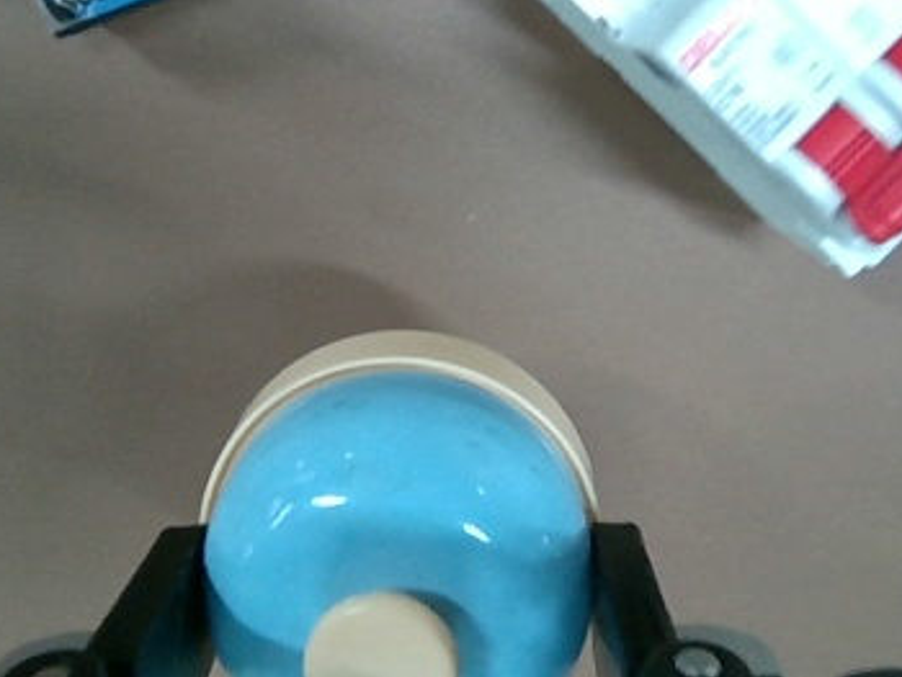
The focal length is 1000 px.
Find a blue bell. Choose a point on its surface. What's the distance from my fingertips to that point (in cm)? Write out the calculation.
Where the fingertips would meet: at (398, 570), depth ≈ 16.4 cm
Blue bell: at (393, 575), depth ≈ 12.9 cm
Ahead = object depth − fingertip depth = 12.9 − 16.4 = -3.5 cm
Right of the fingertips ≈ 0.2 cm
Down from the fingertips ≈ -1.2 cm
Distance = √(ahead² + right² + down²) = √((-3.5)² + 0.2² + (-1.2)²) = 3.7 cm
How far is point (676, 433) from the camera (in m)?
0.223
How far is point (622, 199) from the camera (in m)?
0.211
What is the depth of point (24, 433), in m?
0.214
